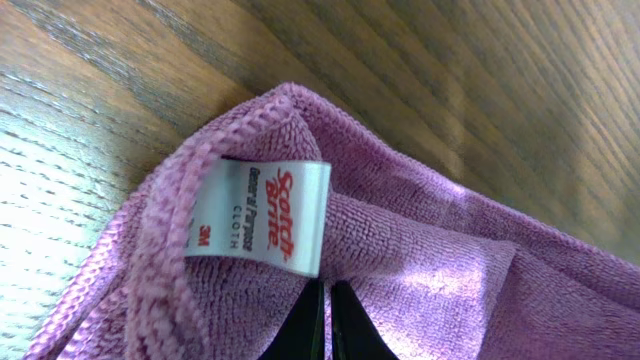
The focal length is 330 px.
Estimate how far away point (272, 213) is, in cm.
8.1
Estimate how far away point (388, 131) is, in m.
0.115
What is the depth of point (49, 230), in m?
0.081
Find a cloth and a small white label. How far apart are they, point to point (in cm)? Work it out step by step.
Cloth: at (481, 286), depth ≈ 13.1 cm
Small white label: at (261, 200), depth ≈ 8.3 cm
Difference across the image ≈ 8.8 cm
Depth difference = 13.1 − 8.3 = 4.8 cm
Straight-line distance = √(difference across the image² + depth difference²) = √(8.8² + 4.8²) = 10.0 cm
